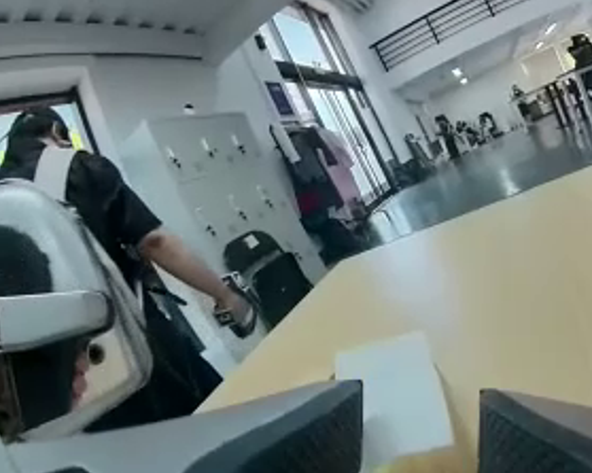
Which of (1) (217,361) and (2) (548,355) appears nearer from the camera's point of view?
(2) (548,355)

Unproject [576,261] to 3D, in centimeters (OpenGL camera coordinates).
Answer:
(30.5, -3.1, -26.4)

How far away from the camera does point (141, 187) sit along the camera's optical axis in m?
2.135

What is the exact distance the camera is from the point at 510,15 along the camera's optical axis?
3.299m

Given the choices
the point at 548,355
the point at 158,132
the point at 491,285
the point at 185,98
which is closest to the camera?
the point at 548,355

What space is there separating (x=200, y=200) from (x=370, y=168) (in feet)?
9.447

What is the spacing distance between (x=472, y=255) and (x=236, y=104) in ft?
10.181

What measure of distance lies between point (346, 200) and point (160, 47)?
2.212 m

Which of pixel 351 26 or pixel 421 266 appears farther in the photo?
pixel 351 26

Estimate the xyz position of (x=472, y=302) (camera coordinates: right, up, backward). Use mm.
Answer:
(205, -82, -340)

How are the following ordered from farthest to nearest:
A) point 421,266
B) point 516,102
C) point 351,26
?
1. point 351,26
2. point 516,102
3. point 421,266

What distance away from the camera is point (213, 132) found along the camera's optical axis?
225.0cm

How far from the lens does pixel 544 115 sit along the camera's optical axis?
343.4 cm

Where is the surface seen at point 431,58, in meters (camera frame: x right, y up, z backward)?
(1.810, 2.671, -4.056)

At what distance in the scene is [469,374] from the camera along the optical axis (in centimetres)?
23.8

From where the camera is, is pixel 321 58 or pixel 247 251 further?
pixel 321 58

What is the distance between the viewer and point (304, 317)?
0.647 m

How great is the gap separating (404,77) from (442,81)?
1.934ft

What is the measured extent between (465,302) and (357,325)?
0.579 feet

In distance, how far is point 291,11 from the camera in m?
4.518

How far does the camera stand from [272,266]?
81.62 inches

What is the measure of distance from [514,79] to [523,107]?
0.427 m

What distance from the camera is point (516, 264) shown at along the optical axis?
1.136 feet
